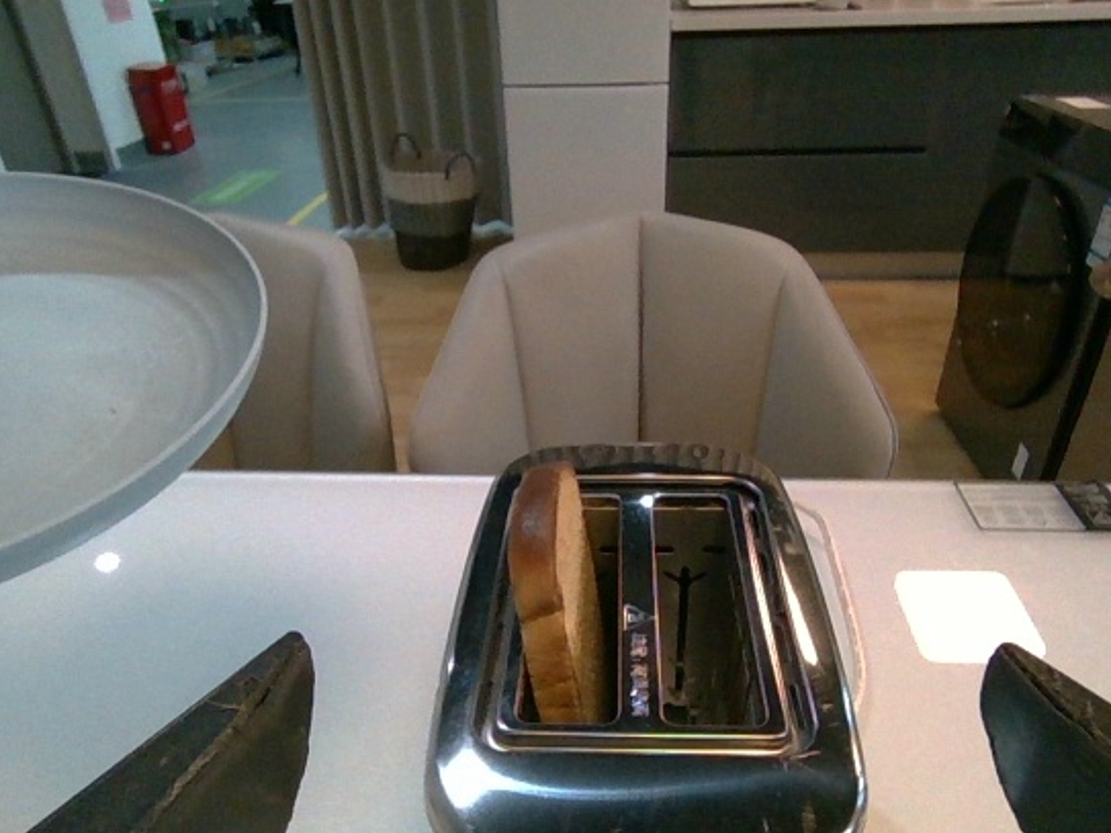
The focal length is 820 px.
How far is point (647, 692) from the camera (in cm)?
30.5
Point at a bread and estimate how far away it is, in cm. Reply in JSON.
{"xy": [549, 596], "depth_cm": 31.0}
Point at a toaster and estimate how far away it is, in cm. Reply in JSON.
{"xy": [643, 760], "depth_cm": 27.8}
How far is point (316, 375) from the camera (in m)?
0.939
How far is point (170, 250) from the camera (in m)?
0.290
